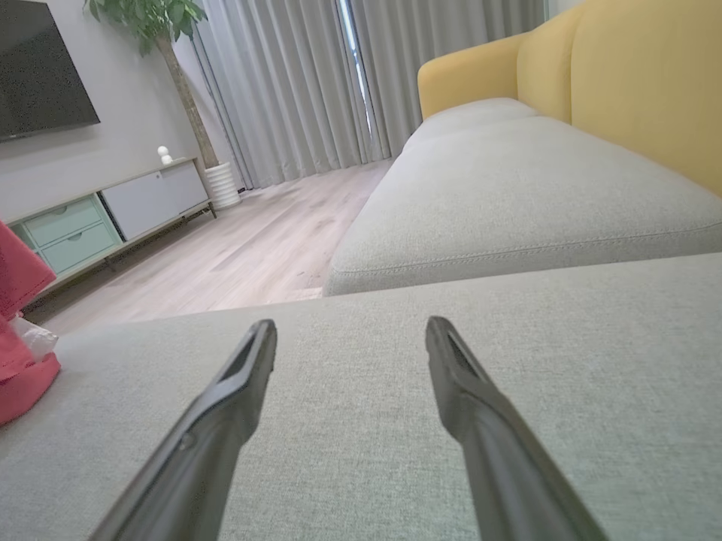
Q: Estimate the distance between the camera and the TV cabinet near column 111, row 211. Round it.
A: approx. 210cm
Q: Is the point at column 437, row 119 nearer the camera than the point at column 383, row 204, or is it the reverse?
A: the point at column 383, row 204
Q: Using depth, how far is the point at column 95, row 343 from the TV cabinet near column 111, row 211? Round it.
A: approx. 207cm
